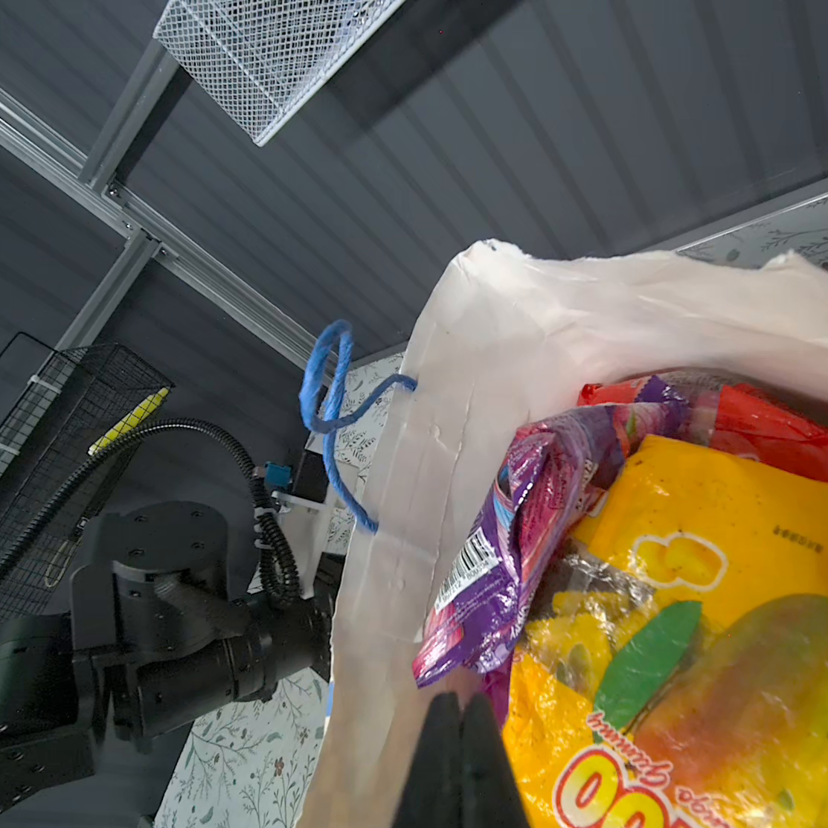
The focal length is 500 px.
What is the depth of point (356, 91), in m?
0.543
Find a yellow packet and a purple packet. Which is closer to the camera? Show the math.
Yellow packet: pixel (743, 677), depth ≈ 17.7 cm
Purple packet: pixel (570, 451), depth ≈ 24.1 cm
Comparison: 17.7 < 24.1
Closer: yellow packet
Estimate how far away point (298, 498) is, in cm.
34.6
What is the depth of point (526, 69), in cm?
48.4
